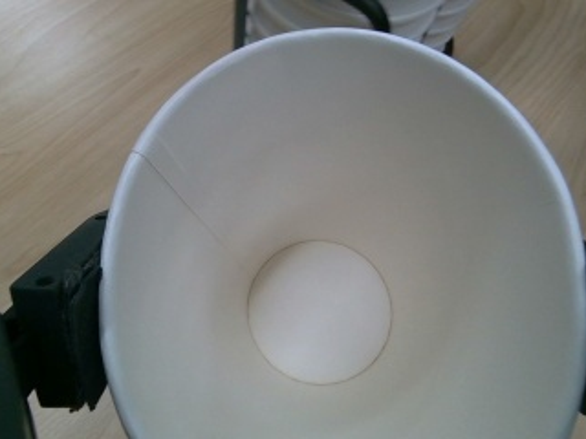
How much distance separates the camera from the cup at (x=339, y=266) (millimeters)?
Maybe 160 mm.
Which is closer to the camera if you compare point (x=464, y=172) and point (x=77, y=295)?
Point (x=77, y=295) is closer.
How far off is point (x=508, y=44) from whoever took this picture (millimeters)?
That's 337 mm.
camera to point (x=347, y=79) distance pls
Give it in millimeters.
Around 91 mm.
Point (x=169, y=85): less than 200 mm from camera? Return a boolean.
False
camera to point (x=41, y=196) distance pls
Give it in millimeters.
The camera is 215 mm from point (x=41, y=196).
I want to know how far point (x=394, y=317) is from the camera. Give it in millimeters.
Depth: 141 mm.
